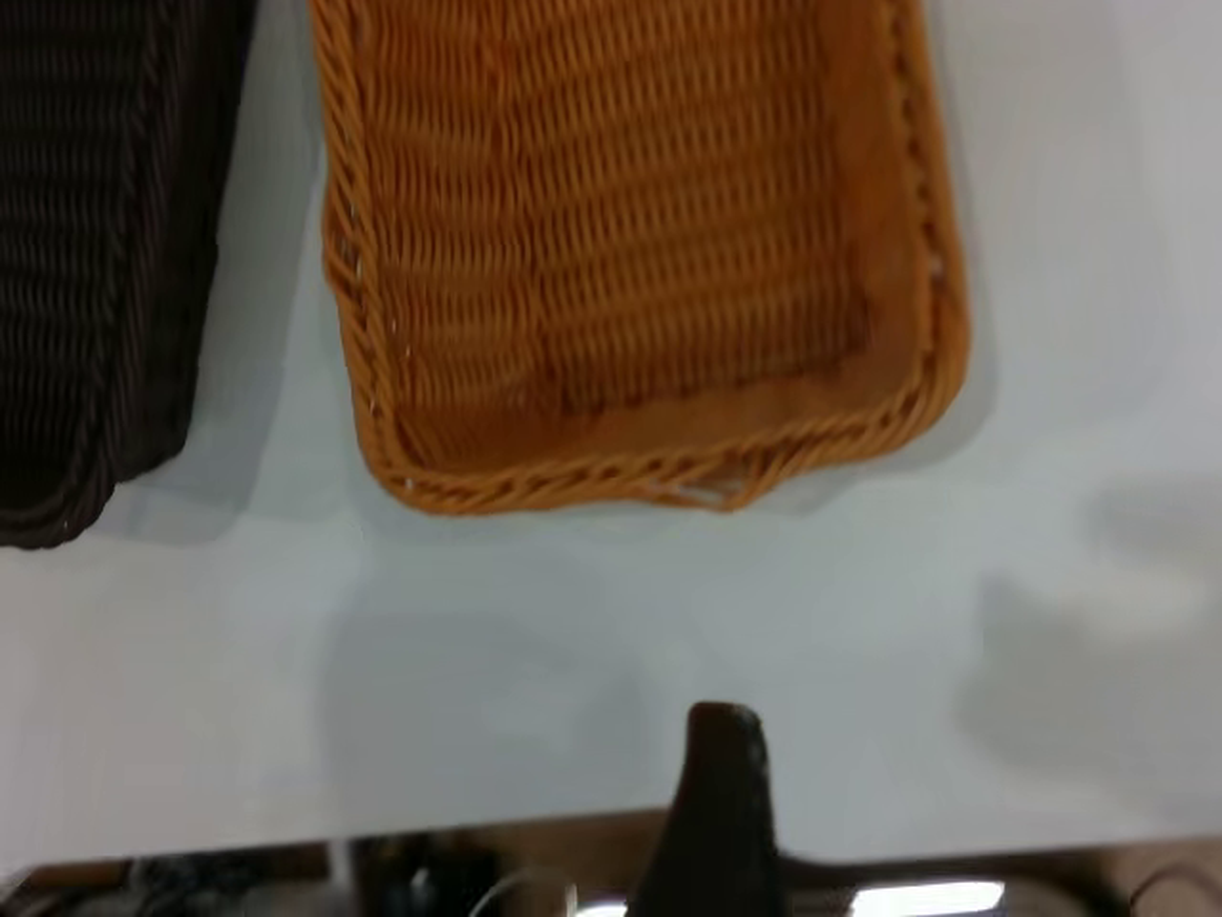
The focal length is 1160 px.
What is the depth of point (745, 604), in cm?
43.3
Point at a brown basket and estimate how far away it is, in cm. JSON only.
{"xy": [631, 249], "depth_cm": 44.9}
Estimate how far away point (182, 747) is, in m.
0.52
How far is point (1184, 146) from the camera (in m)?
0.39
